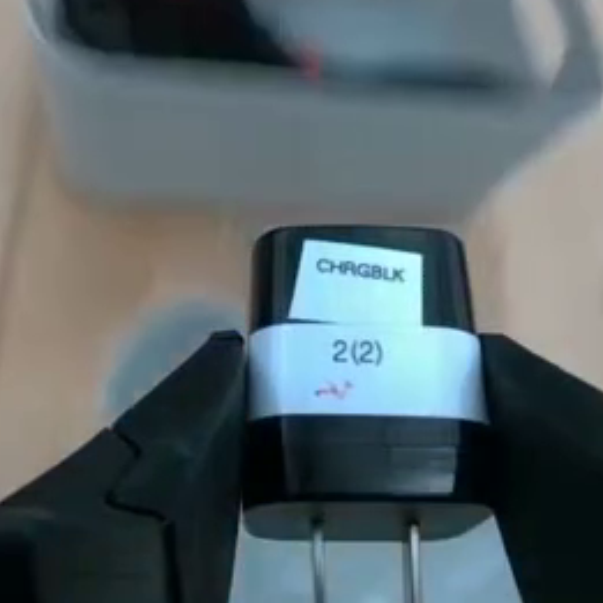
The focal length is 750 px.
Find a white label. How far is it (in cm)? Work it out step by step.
Position in the image: (331, 370)
Opposite edges: (366, 414), (368, 326)
Apparent size = √((368 − 366)² + (414 − 326)²) = 88 px
Actual size ≈ 1.2 cm
Depth = focal length × actual size ÷ apparent size = 750 × 1.2 ÷ 88 = 10.2 cm
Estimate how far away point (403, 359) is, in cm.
9.6
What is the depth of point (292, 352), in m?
0.10
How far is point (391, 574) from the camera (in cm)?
23.9
